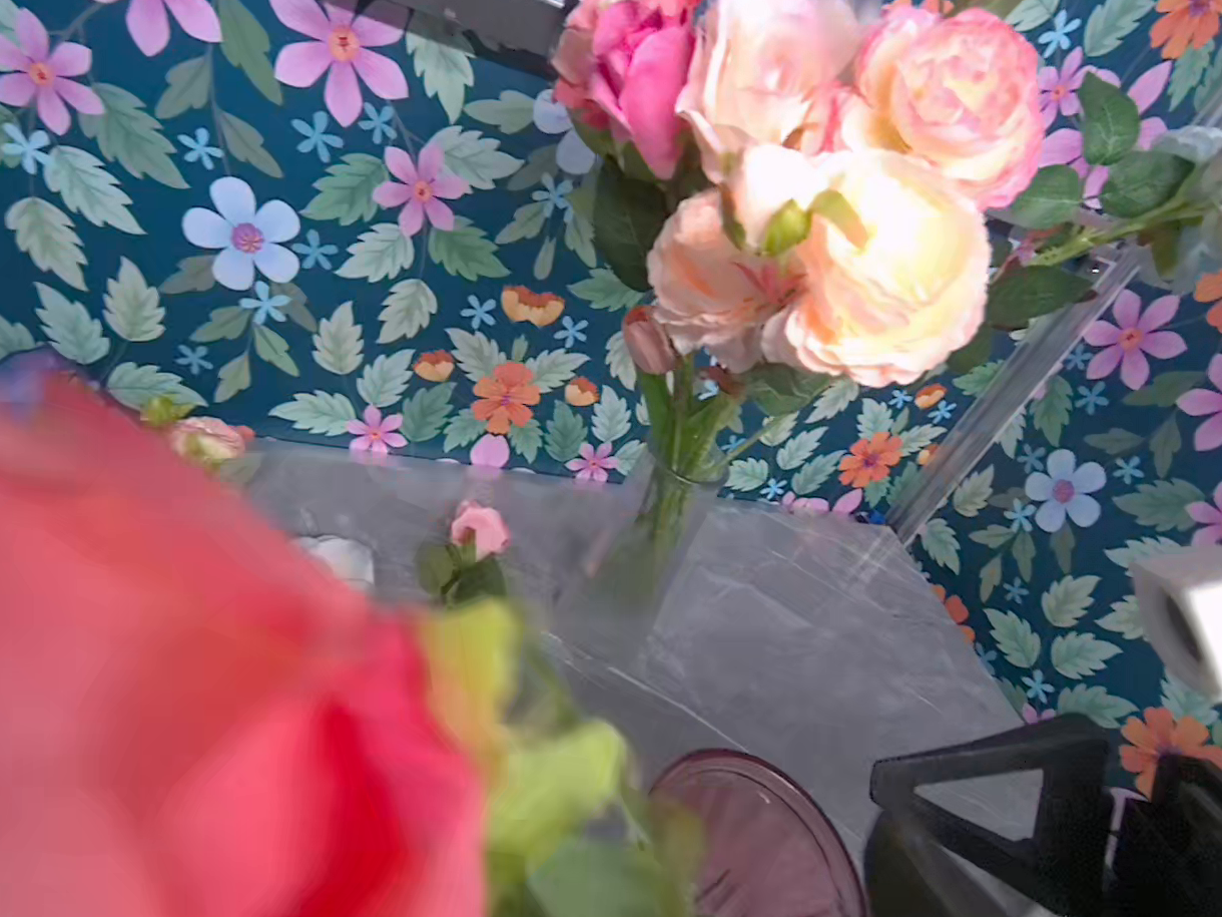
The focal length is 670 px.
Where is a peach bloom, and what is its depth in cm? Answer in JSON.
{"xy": [945, 75], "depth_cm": 22.3}
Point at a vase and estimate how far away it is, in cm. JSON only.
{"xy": [644, 522], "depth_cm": 53.1}
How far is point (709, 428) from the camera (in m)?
0.445
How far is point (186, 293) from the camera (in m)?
0.561
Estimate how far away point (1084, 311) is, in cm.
76.3
